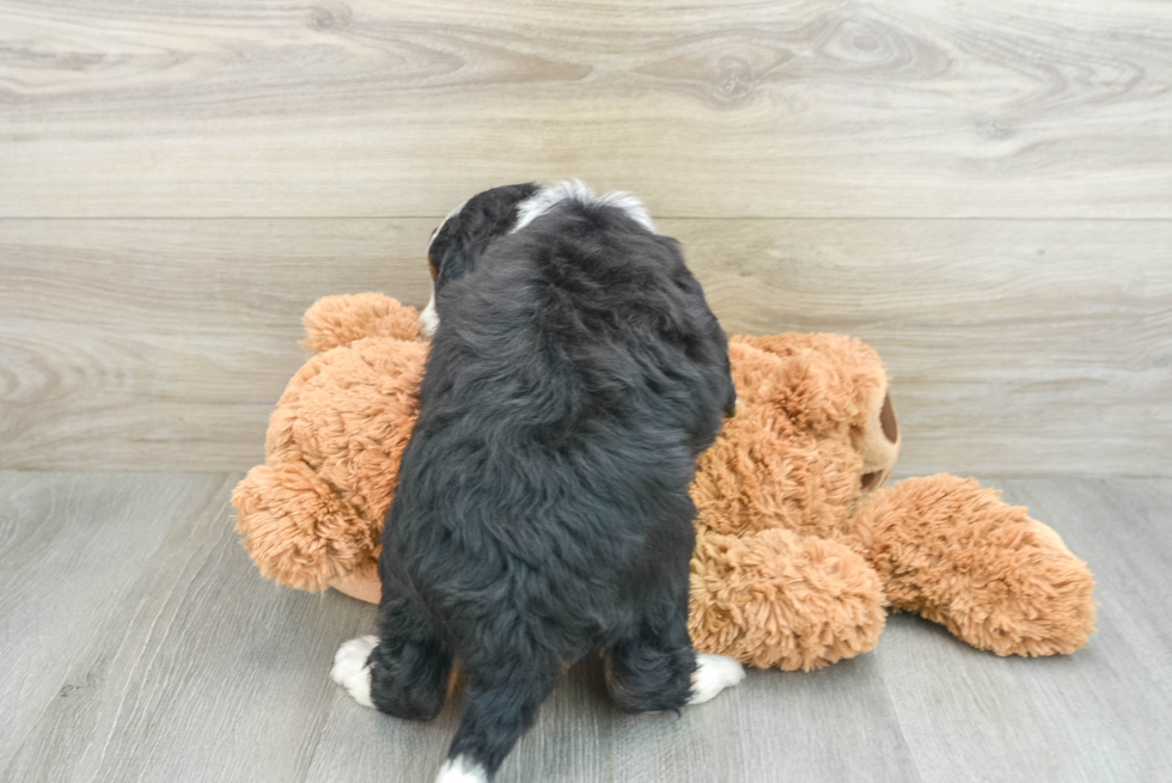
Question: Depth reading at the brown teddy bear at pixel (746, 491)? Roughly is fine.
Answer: The brown teddy bear at pixel (746, 491) sits about 600 mm away.

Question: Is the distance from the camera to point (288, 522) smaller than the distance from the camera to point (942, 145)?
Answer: Yes.

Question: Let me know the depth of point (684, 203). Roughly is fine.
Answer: Its depth is about 689 mm.

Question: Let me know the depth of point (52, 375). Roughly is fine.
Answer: Roughly 754 mm.

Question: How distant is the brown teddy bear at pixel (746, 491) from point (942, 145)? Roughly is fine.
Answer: About 258 mm apart.

